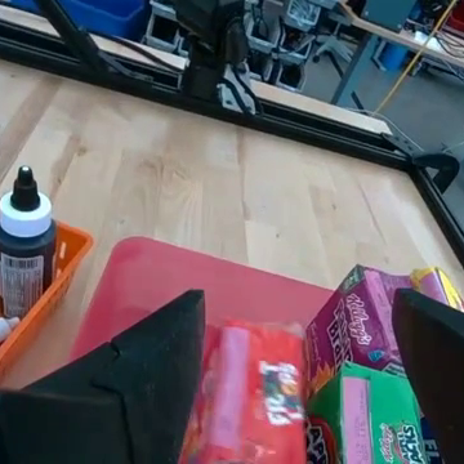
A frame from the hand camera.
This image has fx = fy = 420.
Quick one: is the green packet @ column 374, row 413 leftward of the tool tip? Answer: no
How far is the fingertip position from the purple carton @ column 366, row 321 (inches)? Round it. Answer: 6 inches
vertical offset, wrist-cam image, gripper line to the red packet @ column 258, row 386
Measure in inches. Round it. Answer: down 3 inches
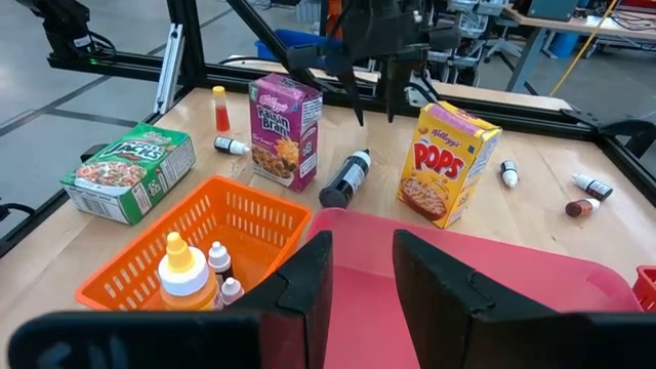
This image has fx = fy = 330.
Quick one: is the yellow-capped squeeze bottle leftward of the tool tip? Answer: yes
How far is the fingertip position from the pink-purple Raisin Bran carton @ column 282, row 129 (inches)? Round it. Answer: 11 inches
